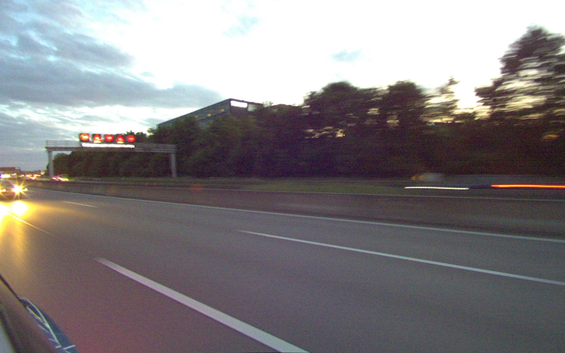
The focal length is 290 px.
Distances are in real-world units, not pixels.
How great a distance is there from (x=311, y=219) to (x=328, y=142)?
3222 cm

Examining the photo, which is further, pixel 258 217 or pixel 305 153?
pixel 305 153

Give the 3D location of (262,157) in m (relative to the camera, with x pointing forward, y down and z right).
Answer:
(49.48, -2.92, -2.59)

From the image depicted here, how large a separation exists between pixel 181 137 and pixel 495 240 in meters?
70.2

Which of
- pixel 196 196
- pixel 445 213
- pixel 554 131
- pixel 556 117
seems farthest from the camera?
pixel 554 131

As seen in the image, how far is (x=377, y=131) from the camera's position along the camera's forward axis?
1545 inches

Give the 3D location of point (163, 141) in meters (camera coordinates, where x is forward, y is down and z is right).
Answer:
(74.03, -8.24, -28.87)

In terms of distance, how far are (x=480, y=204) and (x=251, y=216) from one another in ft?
24.1

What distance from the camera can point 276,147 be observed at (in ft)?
163

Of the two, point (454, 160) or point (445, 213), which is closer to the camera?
point (445, 213)

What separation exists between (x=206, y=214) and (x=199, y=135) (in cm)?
6162

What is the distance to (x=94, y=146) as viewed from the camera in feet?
172

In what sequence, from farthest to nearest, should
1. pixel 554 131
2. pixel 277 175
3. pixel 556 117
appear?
1. pixel 277 175
2. pixel 554 131
3. pixel 556 117

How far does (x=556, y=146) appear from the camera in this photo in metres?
27.1

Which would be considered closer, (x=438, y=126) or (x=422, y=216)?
(x=422, y=216)

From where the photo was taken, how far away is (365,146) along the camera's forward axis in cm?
3668

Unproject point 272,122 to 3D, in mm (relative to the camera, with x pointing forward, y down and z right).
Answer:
(48952, -8616, -870)

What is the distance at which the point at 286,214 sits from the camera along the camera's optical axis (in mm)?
11765

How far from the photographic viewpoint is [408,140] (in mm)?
34867

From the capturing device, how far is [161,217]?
11.2 metres

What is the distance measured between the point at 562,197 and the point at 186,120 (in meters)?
73.5

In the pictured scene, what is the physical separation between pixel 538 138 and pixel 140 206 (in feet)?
112

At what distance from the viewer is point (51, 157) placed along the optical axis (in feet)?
159
